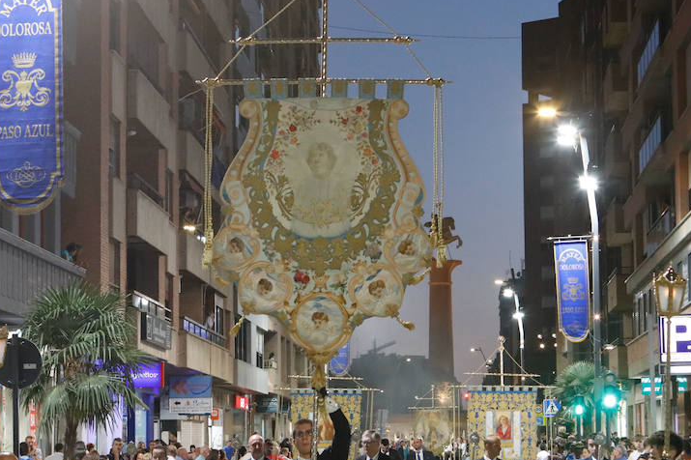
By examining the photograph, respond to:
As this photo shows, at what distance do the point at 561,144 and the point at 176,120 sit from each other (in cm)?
1973

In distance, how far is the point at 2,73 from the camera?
73.8 feet

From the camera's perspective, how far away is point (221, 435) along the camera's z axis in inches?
2484

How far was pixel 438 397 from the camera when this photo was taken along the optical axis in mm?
54570

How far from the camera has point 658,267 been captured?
4926 centimetres

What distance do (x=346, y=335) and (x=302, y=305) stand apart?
893mm

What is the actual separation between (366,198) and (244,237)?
1.47 metres

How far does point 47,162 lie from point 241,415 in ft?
156

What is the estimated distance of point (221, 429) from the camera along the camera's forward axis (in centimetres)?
6330

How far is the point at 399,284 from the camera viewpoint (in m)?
16.0

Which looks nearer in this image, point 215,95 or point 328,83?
point 328,83

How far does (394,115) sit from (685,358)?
77.8 feet

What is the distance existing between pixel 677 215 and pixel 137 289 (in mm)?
17191

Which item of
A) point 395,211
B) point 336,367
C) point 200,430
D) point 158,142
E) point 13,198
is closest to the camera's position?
point 395,211

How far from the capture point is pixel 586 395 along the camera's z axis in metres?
54.3

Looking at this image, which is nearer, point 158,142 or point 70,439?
point 70,439

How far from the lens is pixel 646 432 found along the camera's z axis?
53223mm

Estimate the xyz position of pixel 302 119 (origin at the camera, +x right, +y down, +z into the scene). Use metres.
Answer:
(-0.50, -1.28, 16.62)

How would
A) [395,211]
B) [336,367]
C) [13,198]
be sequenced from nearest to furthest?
[395,211], [13,198], [336,367]

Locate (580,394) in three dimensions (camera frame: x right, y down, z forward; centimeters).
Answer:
(914, 641, 5495)

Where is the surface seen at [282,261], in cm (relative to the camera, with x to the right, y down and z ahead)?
(-71, 36, 1614)

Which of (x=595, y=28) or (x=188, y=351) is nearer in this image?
(x=188, y=351)

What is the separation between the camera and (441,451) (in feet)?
155
